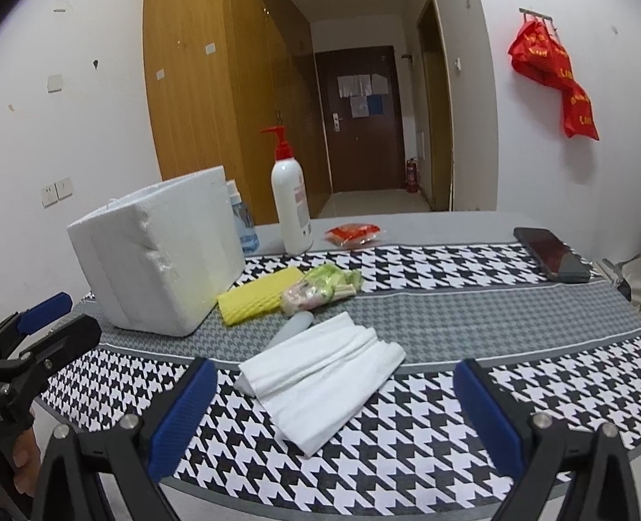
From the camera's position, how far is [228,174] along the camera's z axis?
1464 millimetres

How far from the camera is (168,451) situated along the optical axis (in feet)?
0.205

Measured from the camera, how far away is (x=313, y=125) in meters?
3.040

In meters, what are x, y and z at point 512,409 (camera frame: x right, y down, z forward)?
(0.059, 0.045, 0.064)

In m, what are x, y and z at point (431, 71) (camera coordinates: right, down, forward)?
(1.010, -1.802, 2.098)

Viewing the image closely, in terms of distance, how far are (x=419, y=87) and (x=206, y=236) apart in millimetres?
3119

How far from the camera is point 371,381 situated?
0.645 ft

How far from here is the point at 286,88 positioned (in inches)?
82.66

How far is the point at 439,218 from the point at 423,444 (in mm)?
434

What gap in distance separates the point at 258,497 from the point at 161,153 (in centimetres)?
181.0

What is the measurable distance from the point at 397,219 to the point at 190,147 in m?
1.390

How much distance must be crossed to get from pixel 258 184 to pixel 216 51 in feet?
2.765

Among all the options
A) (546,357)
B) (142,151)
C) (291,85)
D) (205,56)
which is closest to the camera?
(546,357)

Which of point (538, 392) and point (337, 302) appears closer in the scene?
point (538, 392)

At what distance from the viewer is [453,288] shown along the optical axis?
30.3 cm

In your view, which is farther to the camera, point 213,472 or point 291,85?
point 291,85

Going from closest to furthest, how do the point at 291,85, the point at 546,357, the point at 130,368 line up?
the point at 546,357 < the point at 130,368 < the point at 291,85

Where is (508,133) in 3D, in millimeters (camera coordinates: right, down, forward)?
(845, -602, 1003)

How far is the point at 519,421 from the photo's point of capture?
0.058m

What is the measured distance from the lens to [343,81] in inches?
127.51

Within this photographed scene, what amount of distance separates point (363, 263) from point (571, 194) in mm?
1440

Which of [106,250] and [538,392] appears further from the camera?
[106,250]

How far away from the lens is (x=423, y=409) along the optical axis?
175mm
